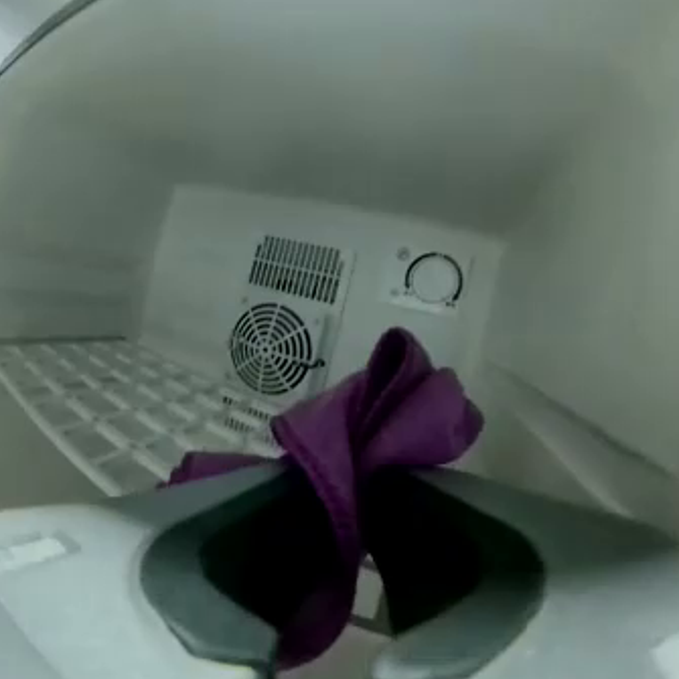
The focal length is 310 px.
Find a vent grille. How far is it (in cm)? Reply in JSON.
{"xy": [296, 268], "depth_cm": 26.5}
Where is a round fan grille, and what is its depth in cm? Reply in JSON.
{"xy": [274, 357], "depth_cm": 25.6}
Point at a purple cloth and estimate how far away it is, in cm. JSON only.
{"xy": [400, 412], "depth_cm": 9.6}
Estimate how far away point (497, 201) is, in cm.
17.2
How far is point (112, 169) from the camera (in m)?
0.23
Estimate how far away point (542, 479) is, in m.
0.09
